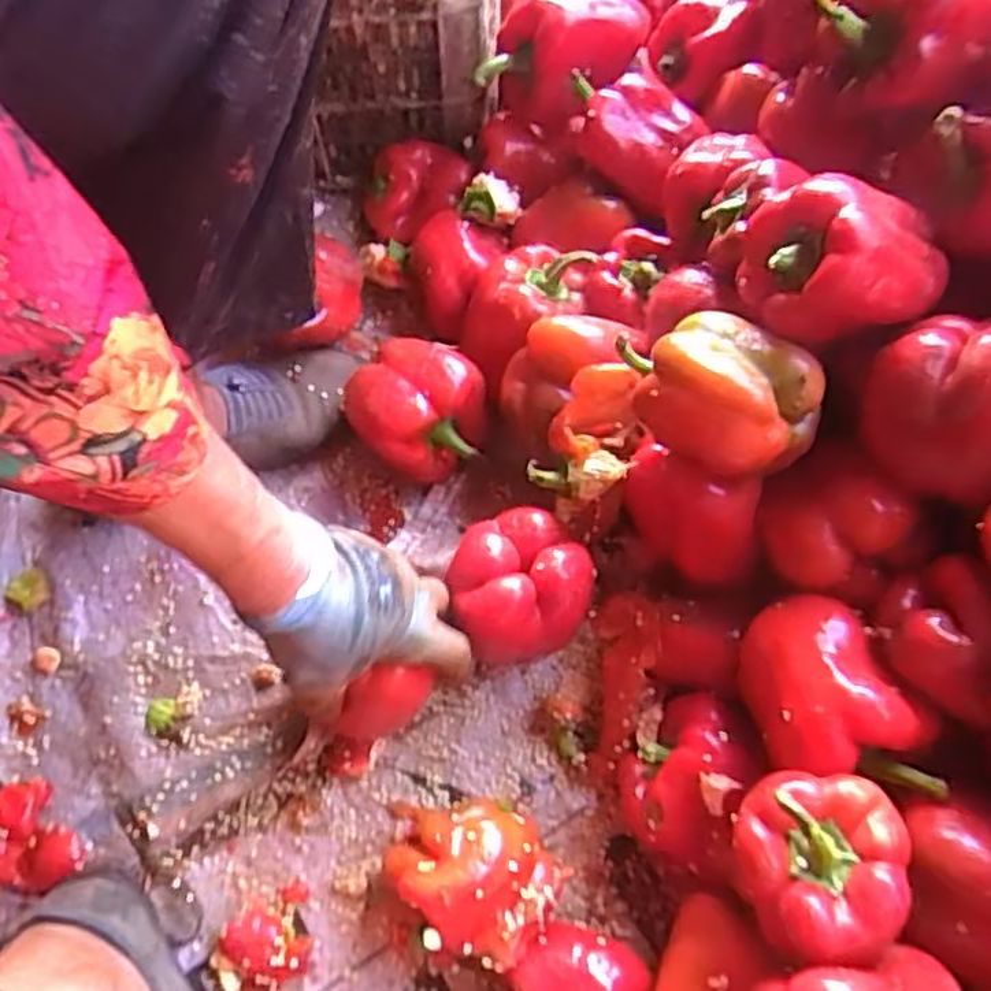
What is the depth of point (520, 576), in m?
0.531
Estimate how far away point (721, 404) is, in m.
0.457
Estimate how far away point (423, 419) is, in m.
0.601
